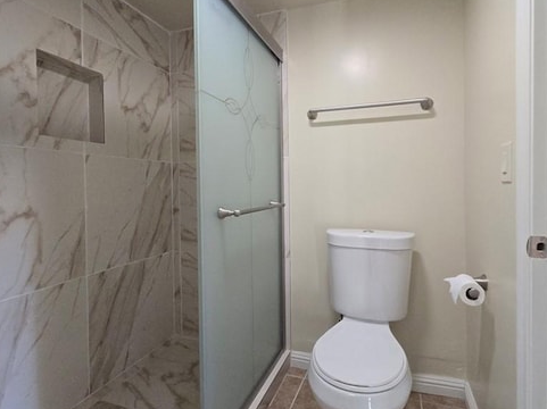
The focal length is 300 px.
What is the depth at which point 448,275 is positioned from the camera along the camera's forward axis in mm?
1462

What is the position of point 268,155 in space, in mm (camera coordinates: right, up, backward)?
(-16, 266, -1616)

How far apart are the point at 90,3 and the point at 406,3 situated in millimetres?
1596

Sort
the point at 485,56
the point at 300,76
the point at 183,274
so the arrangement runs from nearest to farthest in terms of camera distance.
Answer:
the point at 485,56 → the point at 300,76 → the point at 183,274

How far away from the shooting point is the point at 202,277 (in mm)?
1098

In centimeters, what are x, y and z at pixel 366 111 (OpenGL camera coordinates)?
(50, 49, -156)

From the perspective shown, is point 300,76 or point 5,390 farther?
point 300,76

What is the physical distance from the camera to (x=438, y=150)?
56.9 inches

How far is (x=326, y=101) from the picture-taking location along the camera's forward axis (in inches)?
64.6

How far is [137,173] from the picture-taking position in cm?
186

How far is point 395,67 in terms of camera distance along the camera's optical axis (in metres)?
1.50

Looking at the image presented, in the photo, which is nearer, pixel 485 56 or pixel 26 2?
pixel 485 56

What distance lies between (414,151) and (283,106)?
760 millimetres

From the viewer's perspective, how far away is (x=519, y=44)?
76 cm

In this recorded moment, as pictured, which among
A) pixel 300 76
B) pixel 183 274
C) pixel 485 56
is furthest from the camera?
pixel 183 274

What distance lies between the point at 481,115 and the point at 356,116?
1.96 feet

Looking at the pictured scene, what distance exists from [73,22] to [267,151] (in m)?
1.10

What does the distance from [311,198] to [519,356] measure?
1.12 m

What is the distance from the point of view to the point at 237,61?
1.31m

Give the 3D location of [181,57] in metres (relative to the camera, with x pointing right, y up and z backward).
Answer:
(-0.60, 0.99, -2.05)

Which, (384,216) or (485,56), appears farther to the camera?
(384,216)

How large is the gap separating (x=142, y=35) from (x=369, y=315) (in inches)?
79.6

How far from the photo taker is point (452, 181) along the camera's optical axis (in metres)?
1.43
